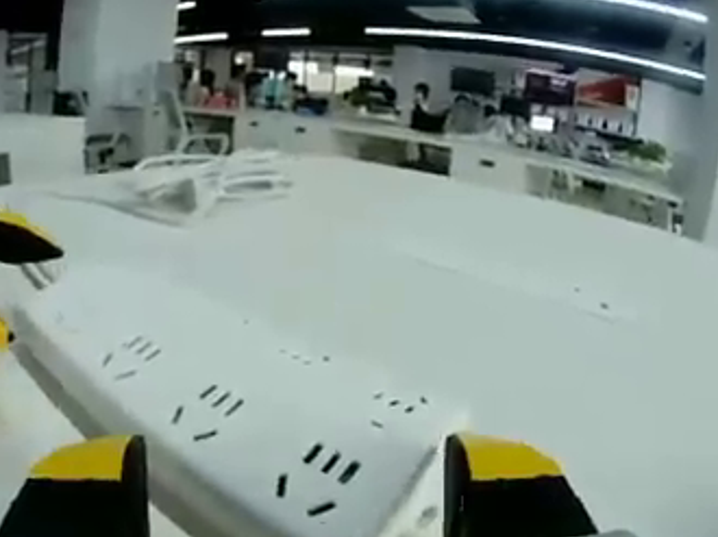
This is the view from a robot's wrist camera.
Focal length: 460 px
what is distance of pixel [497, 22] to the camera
Pixel [497, 22] lies at roughly 4.65 m from the camera.

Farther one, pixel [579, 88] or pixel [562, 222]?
Of pixel [579, 88] and pixel [562, 222], the one farther from the camera is pixel [579, 88].

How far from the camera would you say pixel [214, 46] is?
The distance between the camera and pixel [214, 46] comes out to 4.92 m.

